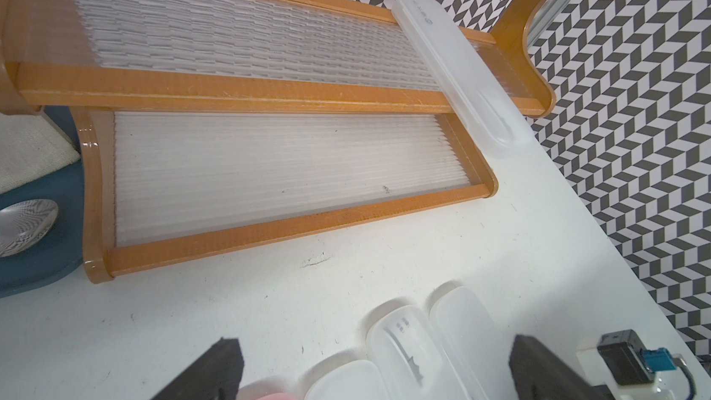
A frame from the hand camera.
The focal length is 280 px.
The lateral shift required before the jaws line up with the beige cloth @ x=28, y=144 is 28.5 cm to the left.
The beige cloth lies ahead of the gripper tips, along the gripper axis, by 16.9 cm.
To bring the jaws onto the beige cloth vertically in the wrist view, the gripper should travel 0.4 cm up.
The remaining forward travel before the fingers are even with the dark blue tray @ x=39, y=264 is 10.9 cm.
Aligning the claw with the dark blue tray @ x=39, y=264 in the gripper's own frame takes 25.2 cm to the left and 6.7 cm down.
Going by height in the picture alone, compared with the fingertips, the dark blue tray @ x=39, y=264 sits higher.
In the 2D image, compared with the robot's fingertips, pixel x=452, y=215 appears higher.
